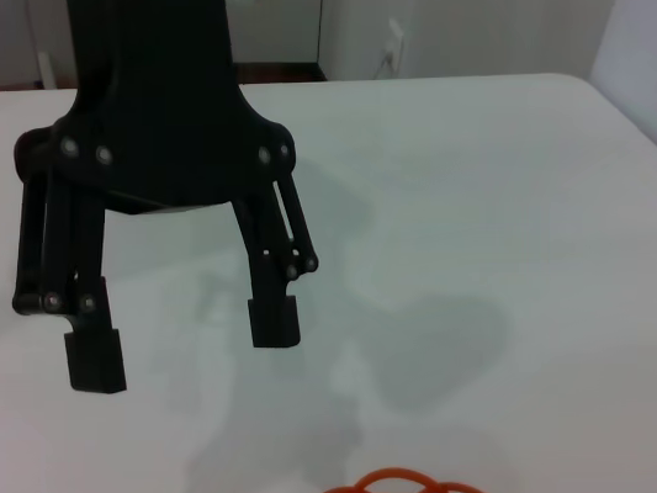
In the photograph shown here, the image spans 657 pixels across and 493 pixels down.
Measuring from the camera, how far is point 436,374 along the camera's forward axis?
1.315 feet

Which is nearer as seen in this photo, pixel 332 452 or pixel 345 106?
pixel 332 452

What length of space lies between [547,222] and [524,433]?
191 millimetres

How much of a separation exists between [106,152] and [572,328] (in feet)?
1.087

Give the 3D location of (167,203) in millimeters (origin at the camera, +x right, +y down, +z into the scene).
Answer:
(-43, -11, 198)

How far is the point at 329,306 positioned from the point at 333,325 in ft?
0.053

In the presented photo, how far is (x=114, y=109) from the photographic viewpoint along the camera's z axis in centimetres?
18.5

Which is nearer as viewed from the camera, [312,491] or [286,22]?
[312,491]

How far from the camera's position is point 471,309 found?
0.444 meters

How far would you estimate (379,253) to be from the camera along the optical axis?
476mm

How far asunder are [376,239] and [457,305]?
2.87 inches

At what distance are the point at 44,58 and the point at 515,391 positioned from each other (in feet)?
4.650

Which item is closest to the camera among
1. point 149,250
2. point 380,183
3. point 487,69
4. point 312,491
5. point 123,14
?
point 123,14

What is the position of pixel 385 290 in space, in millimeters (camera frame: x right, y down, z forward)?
(34, 26, 449)

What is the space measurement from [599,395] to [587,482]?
60mm

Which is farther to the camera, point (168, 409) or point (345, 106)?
point (345, 106)

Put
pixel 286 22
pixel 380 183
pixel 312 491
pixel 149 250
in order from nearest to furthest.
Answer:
pixel 312 491
pixel 149 250
pixel 380 183
pixel 286 22

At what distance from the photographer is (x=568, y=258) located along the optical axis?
49.3 centimetres

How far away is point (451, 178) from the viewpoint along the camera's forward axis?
1.820 feet

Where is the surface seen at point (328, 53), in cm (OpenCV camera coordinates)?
(0.0, -41.2, 160.9)

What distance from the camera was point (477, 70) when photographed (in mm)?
1074

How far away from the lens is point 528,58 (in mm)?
957

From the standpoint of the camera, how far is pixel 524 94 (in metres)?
0.675
